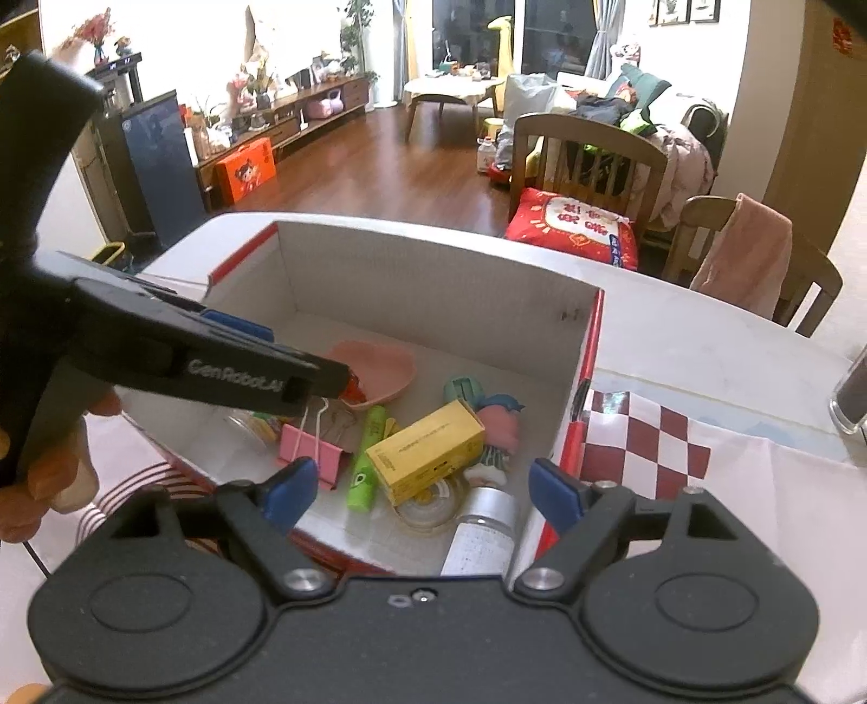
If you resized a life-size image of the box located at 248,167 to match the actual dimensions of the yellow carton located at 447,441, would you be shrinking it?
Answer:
yes
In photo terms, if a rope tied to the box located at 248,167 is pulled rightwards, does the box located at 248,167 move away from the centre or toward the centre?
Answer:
toward the centre
